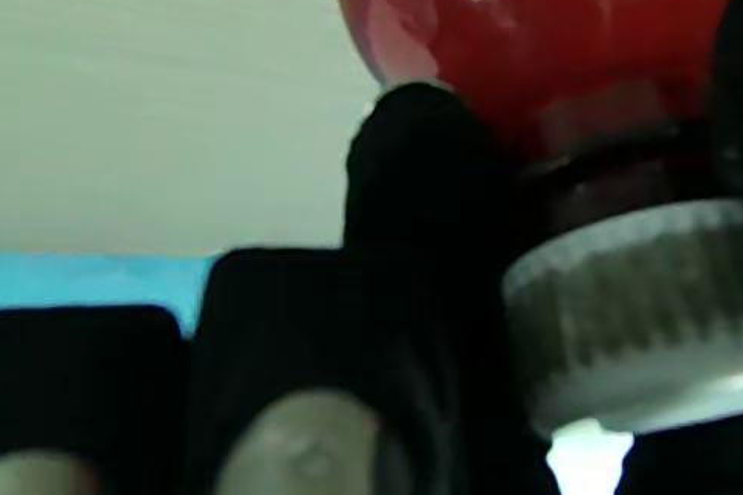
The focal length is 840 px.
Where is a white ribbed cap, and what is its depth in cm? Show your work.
Pixel: (664, 318)
Edges: (655, 207), (698, 421)
Size in the image = sqrt((698 - 655)^2 + (421 - 207)^2) = 218 px
True size ≈ 2.3 cm
Distance from the camera = focal length * true size / size in the image = 840 * 2.3 / 218 = 8.9 cm
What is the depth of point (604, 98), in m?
0.10
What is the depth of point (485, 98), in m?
0.10
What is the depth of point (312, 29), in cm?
27.2
